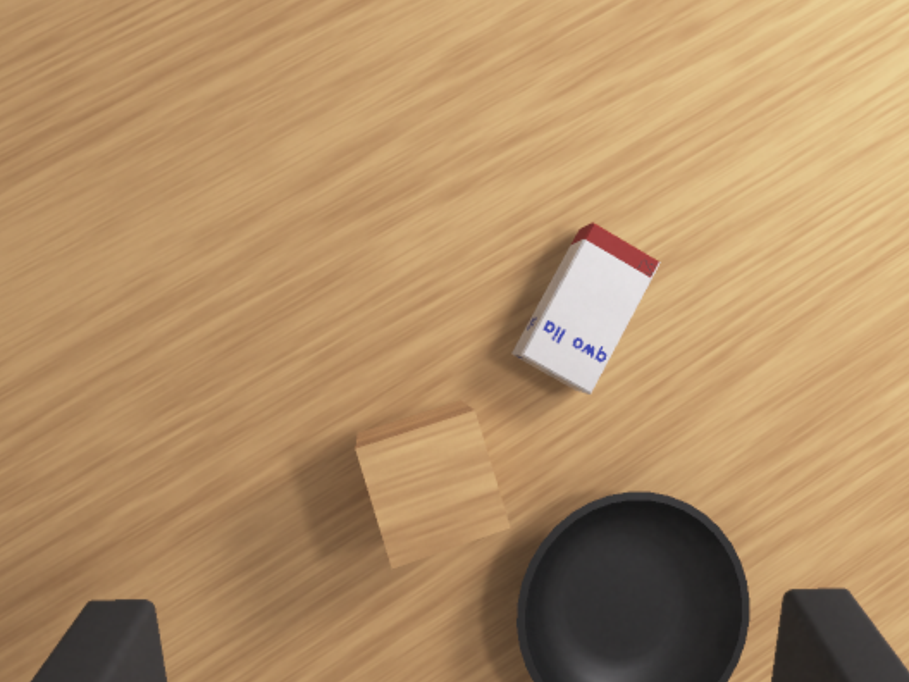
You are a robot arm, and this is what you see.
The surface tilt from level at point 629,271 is 0°.
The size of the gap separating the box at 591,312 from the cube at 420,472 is 2.6 centimetres.
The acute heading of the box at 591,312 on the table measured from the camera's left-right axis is 61°.
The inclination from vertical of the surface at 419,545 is 90°.
